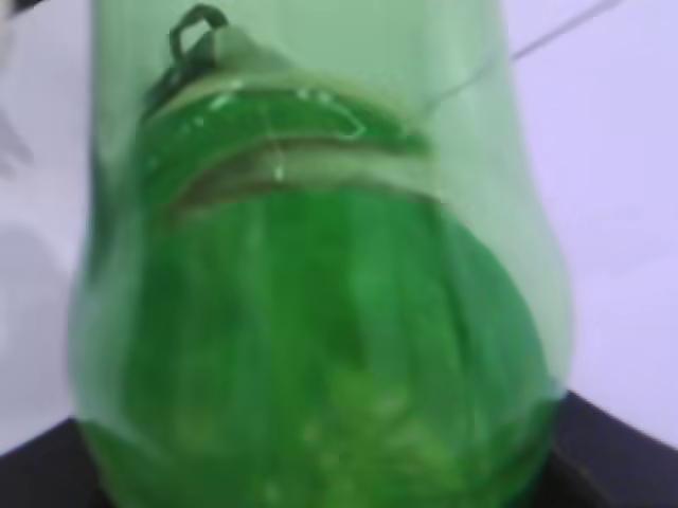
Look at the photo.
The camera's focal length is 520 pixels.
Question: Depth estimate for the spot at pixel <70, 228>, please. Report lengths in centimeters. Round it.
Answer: 27 cm

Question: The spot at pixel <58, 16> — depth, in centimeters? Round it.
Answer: 32 cm

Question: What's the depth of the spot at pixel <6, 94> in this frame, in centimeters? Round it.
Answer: 27 cm

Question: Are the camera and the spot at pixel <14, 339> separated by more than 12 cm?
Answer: Yes

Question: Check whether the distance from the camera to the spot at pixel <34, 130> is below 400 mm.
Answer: Yes

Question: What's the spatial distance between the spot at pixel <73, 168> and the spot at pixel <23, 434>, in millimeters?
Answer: 137 mm

